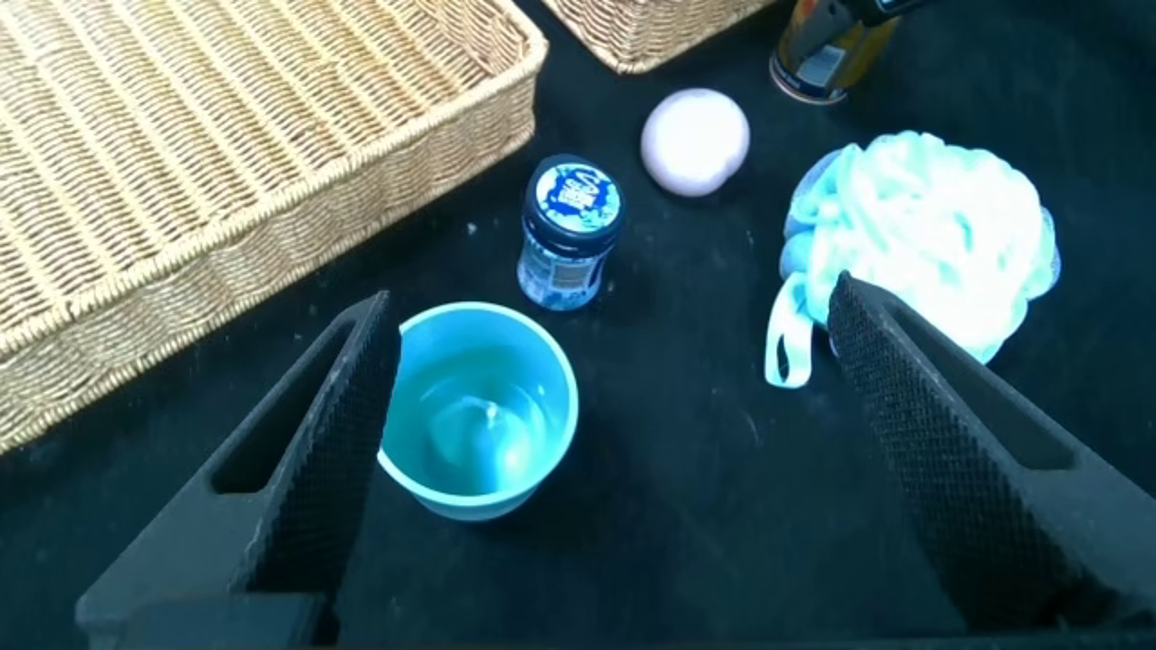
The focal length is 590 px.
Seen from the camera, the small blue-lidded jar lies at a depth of 272 millimetres.
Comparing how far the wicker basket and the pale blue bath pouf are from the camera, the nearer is the pale blue bath pouf.
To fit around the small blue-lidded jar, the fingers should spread 45 millimetres.
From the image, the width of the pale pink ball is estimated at 68 millimetres.
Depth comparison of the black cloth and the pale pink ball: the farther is the pale pink ball.
